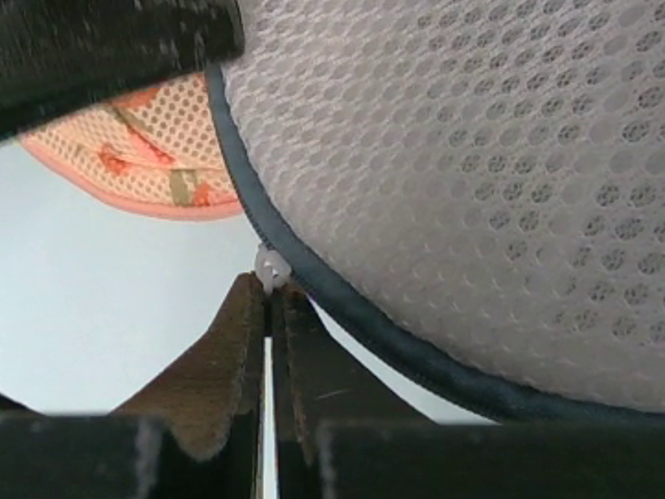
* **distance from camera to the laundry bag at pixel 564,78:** 4.5 inches
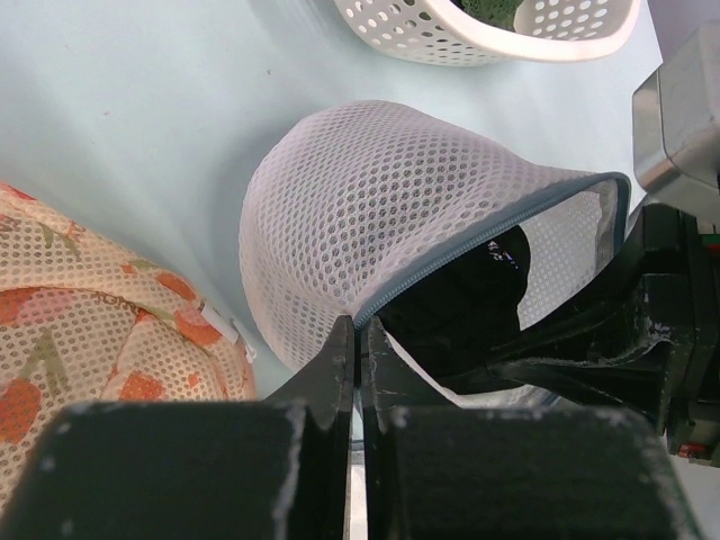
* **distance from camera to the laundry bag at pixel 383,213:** 6.3 inches
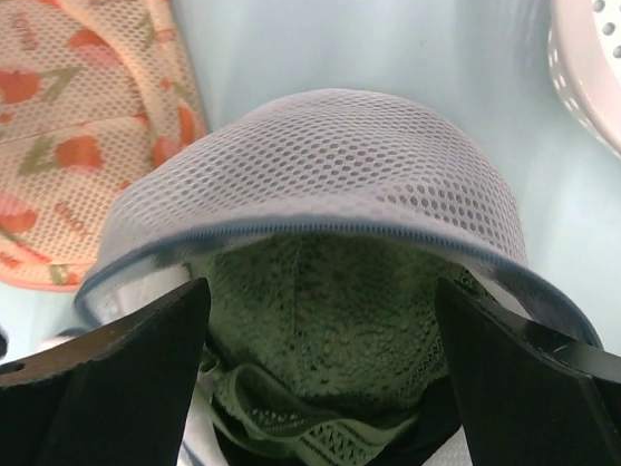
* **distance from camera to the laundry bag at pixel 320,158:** 5.0 inches
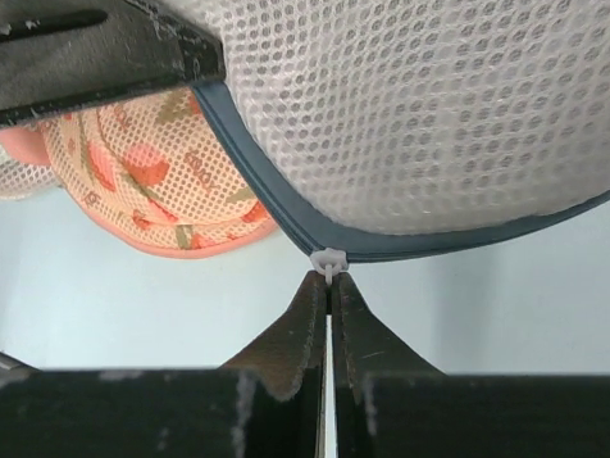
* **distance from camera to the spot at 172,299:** 12.2 inches
